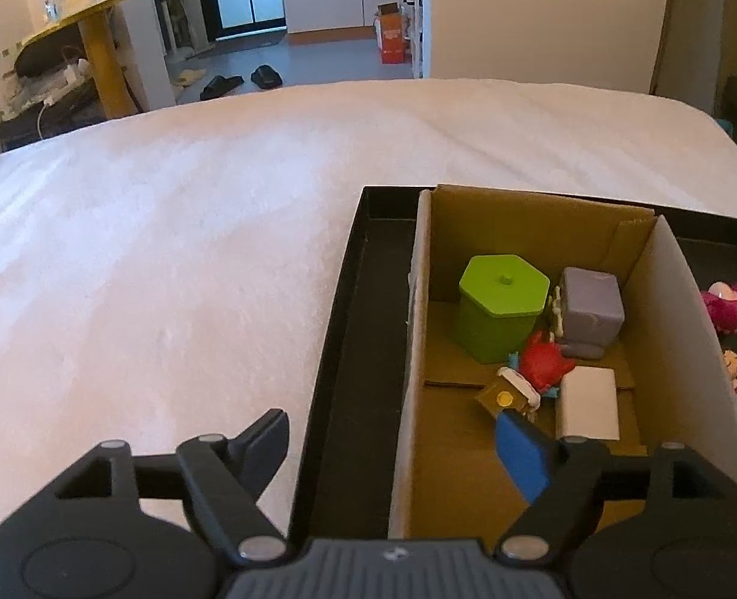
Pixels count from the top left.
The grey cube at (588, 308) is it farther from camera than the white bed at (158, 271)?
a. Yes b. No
b. No
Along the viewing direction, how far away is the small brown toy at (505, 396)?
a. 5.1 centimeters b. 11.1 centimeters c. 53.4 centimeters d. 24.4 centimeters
d. 24.4 centimeters
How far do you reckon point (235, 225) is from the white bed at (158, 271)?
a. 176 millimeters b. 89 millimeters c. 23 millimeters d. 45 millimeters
b. 89 millimeters
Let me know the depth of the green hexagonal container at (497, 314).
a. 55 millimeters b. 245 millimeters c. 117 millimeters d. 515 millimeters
b. 245 millimeters
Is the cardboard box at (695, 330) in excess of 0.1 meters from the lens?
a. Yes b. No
a. Yes
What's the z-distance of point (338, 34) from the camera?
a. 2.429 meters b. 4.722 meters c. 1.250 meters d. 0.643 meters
a. 2.429 meters
